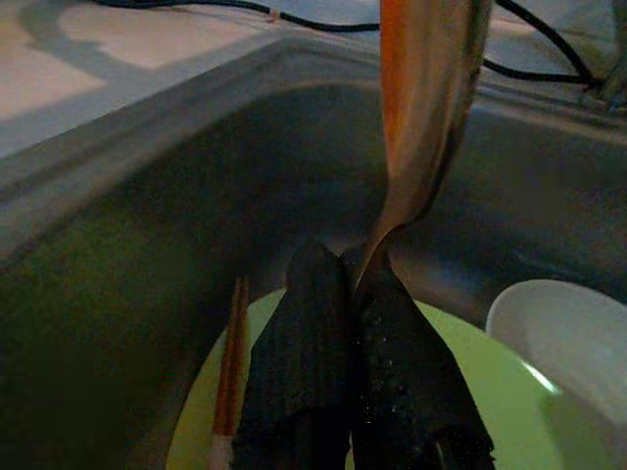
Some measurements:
When you look at this photo, can you tell me which of the two, the spot at <404, 332> or the spot at <161, 126>, is positioned farther away from the camera that took it? -> spot at <161, 126>
From the camera's point of view, is the spot at <335, 257> or the spot at <24, 43> farther away? -> spot at <24, 43>
How far does the camera sit from the spot at <336, 270>? I need it in centimeters. Just the number. -> 7.8
